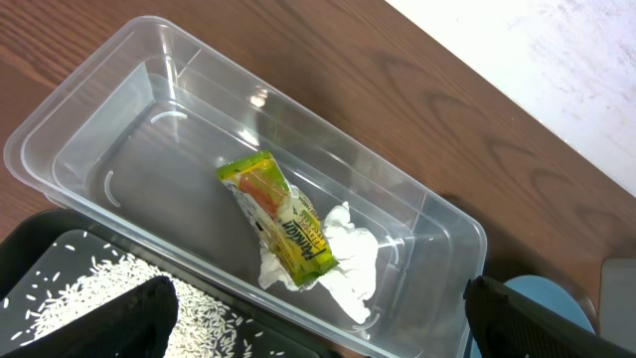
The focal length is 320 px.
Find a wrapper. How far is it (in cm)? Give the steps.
Location: (277, 224)
Edge pixels: (242, 159), (323, 274)
Apparent span = √((323 - 242)² + (274 - 159)²) = 141 px
Actual span ≈ 12.8 cm
Distance from the camera = focal length × actual span / apparent span = 320 × 12.8 / 141 = 29.0 cm
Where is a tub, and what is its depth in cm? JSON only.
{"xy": [59, 129], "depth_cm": 19.5}
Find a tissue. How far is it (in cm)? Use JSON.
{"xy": [343, 264], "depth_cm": 30.1}
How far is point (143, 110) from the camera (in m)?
0.289
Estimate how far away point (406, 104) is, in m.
0.426
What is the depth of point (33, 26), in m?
0.286
